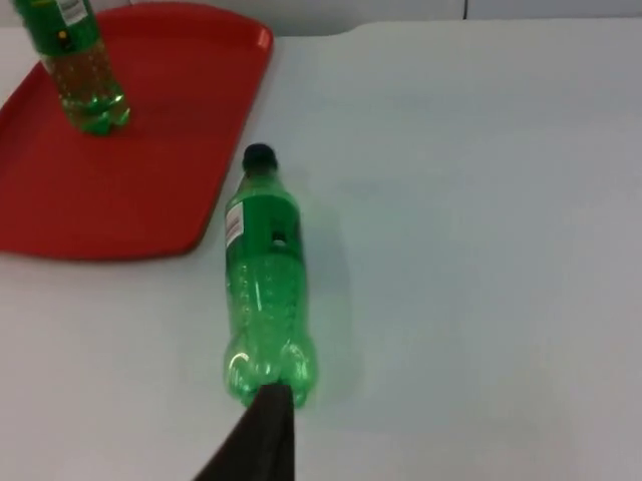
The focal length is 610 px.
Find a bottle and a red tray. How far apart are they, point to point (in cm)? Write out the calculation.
Bottle: at (271, 350), depth ~ 39.1 cm
Red tray: at (130, 194), depth ~ 55.3 cm
Difference across the image ~ 18.1 cm
Depth difference = 55.3 - 39.1 = 16.2 cm
Total distance = sqrt(difference across the image**2 + depth difference**2) = sqrt(18.1**2 + 16.2**2) = 24.3 cm
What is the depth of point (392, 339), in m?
0.441
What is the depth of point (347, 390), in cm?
41.8
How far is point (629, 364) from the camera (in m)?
0.416
